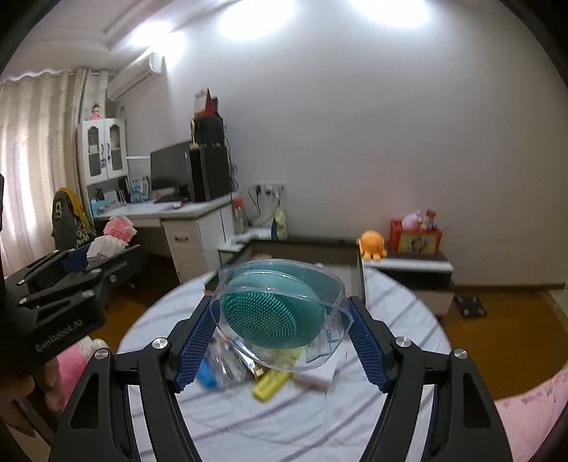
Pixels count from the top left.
[request] Which one is less deep in the scene, the spot at pixel column 190, row 250 or the spot at pixel column 121, row 238?
[reply] the spot at pixel column 121, row 238
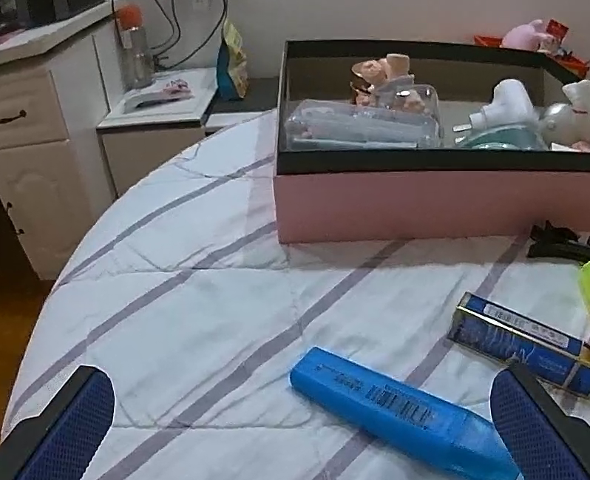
[request] Which one is less deep in the scene, the spot at pixel column 446, row 72 or the spot at pixel column 273, row 3?
[reply] the spot at pixel column 446, row 72
